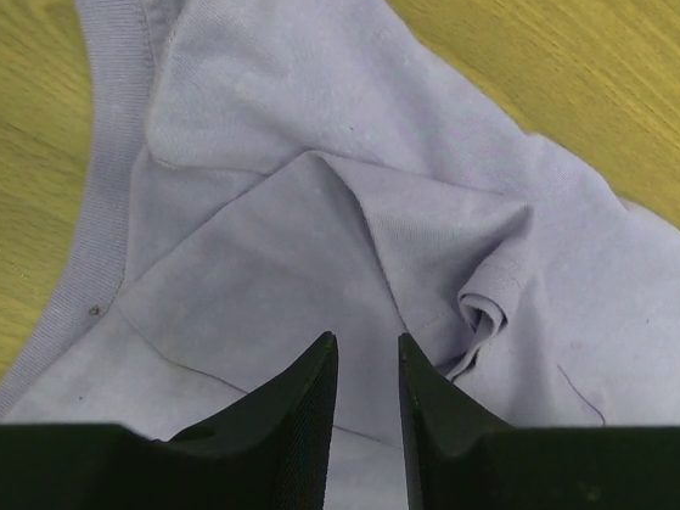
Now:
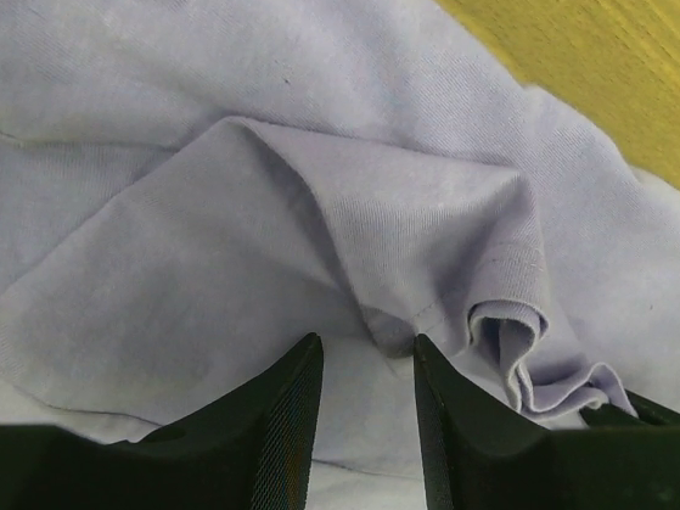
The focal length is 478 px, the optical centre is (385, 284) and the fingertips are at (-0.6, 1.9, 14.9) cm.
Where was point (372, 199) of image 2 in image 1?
[405, 214]
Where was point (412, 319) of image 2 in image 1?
[436, 313]
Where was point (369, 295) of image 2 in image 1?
[403, 292]
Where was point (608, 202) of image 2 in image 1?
[602, 227]
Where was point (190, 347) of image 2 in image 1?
[266, 324]
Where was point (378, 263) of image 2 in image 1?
[410, 267]
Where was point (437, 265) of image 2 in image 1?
[457, 272]
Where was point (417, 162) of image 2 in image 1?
[443, 190]
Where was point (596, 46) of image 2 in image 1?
[590, 104]
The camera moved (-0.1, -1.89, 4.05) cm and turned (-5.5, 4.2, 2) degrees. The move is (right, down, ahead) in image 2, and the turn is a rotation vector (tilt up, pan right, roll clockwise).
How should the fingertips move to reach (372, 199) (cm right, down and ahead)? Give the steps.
Match in image 1: (405, 214)
Lens distortion: small
With the camera's turn undone = (405, 214) rotated by (5.5, -4.2, -2) degrees = (367, 166)
Shift in y = 166 - 199 = -33 px
Pixels from centre = 166 - 284 = -118 px
Depth = (focal length * move down - pixels from centre * move ahead) / shift = (478 * (-1.89) - (-118) * 4.05) / (-33) = (-903.42 - (-477.9)) / (-33) = -425.52 / (-33) = 12.9 cm
Right of the camera = (x - centre x) * depth / focal length = (372 - 385) * 12.9 / 478 = -0.4 cm
Down from the camera = (y - centre y) * depth / focal length = (199 - 284) * 12.9 / 478 = -2.3 cm
From the fingertips = (right, down, depth) - fingertips = (-0.4, -2.3, 12.9) - (-0.6, 1.9, 14.9) = (0.2, -4.2, -2.0) cm
If I closed now, would that point be between the fingertips? no
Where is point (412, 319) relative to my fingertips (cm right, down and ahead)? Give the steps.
Match in image 1: (436, 313)
Lens distortion: small
With the camera's turn undone = (436, 313) rotated by (5.5, -4.2, -2) degrees = (401, 266)
Shift in y = 266 - 319 = -53 px
Pixels from centre = 266 - 284 = -18 px
Depth = (focal length * move down - pixels from centre * move ahead) / shift = (478 * (-1.89) - (-18) * 4.05) / (-53) = (-903.42 - (-72.9)) / (-53) = -830.52 / (-53) = 15.7 cm
Right of the camera = (x - centre x) * depth / focal length = (412 - 385) * 15.7 / 478 = 0.9 cm
Down from the camera = (y - centre y) * depth / focal length = (319 - 284) * 15.7 / 478 = 1.1 cm
From the fingertips = (right, down, depth) - fingertips = (0.9, 1.1, 15.7) - (-0.6, 1.9, 14.9) = (1.5, -0.8, 0.8) cm
If I closed now, would that point be between the fingertips? maybe
